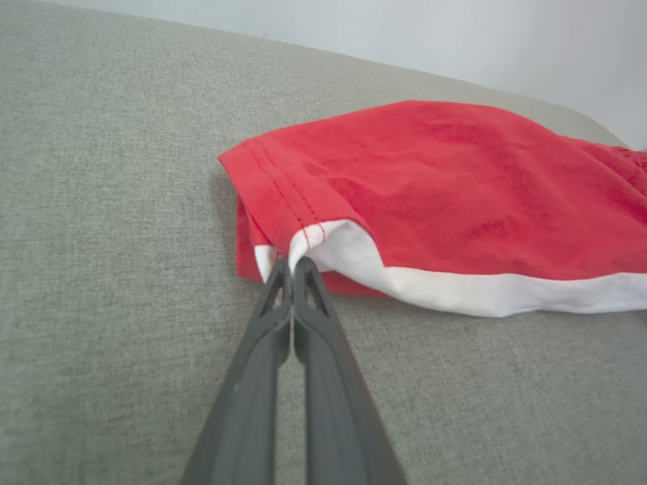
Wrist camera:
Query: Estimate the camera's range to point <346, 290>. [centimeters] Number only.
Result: 14.0
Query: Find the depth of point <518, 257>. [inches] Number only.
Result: 6.4
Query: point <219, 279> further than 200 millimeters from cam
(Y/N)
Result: N
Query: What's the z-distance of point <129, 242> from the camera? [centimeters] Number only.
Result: 11.7
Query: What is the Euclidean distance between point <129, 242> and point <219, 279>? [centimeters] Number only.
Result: 3.7
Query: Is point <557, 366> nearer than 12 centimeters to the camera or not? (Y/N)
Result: N
